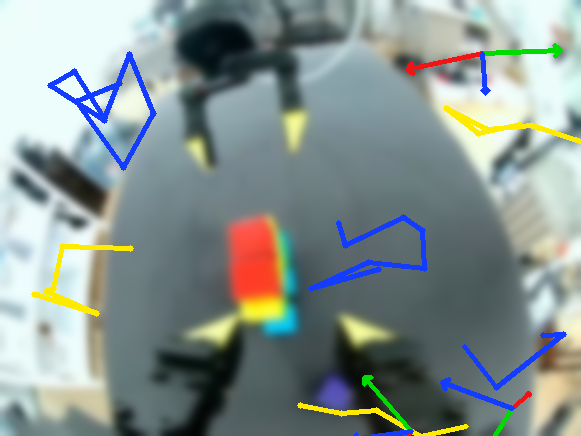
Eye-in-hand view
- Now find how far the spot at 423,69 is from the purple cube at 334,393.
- 1923 mm.
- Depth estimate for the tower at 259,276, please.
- 160 mm.
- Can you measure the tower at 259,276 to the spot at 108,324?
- 343 mm.
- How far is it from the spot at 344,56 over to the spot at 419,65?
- 1407 mm.
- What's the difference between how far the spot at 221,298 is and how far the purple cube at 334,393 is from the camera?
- 96 mm.
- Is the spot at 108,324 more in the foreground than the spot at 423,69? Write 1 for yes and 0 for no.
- 1
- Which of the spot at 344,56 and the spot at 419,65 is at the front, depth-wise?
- The spot at 344,56.
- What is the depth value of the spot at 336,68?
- 478 mm.
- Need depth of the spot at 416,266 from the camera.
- 252 mm.
